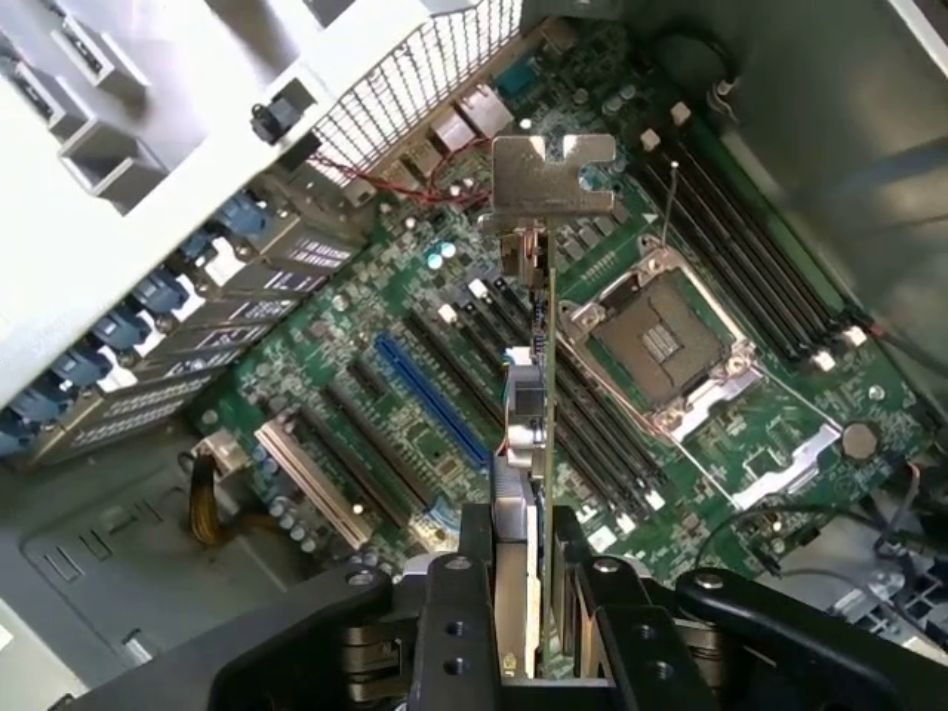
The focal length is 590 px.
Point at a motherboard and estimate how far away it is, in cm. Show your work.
Location: (722, 388)
Edge pixels: (326, 560), (771, 210)
Apparent span = √((771 - 326)² + (560 - 210)²) = 566 px
True span ≈ 31.1 cm
Distance = focal length × true span / apparent span = 590 × 31.1 / 566 = 32.4 cm
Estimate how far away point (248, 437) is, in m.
0.332
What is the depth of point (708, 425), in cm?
32.1
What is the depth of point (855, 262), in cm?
28.2
